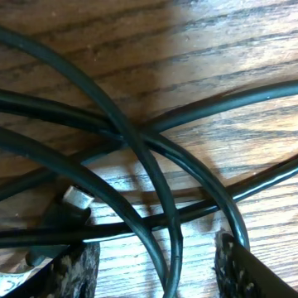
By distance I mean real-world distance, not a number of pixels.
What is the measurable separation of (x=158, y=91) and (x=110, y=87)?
0.013m

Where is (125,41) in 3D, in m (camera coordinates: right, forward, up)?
(-0.006, 0.066, 0.026)

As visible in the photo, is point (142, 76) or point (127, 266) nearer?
point (142, 76)

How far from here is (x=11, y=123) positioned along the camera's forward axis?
0.236 ft

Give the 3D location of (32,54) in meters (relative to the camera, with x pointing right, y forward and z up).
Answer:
(-0.027, 0.063, 0.022)

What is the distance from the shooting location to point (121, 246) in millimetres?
99

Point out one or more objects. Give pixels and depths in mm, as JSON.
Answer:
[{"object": "small silver plug", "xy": [75, 199], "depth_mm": 83}]

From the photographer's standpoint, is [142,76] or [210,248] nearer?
[142,76]

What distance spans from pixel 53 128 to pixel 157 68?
3.2 centimetres

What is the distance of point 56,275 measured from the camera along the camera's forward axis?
0.206ft

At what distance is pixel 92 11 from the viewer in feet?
0.203

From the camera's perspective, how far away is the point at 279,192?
0.314 ft

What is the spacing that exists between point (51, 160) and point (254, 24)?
6.2 centimetres

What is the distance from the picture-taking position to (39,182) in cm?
7.9

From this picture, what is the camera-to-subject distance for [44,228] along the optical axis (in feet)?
0.285

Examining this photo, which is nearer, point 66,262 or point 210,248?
point 66,262

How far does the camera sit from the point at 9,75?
0.218 feet

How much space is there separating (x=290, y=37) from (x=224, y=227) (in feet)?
0.222
